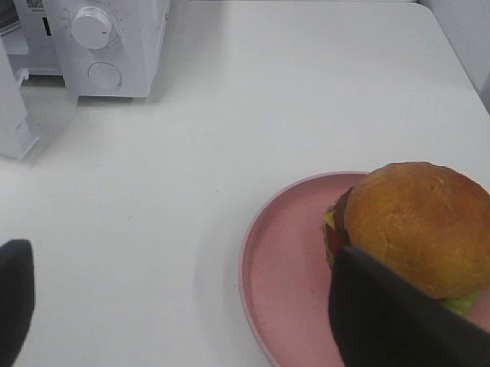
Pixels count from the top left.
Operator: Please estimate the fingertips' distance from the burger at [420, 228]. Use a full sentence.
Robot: The gap between the jaw tips and the burger at [420, 228] is about 22.7 cm.
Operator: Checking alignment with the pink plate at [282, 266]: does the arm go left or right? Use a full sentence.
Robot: Aligning the TCP with the pink plate at [282, 266] requires a shift to the right.
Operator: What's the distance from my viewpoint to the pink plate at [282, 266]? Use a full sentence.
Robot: The distance between the lens and the pink plate at [282, 266] is 37.7 cm.
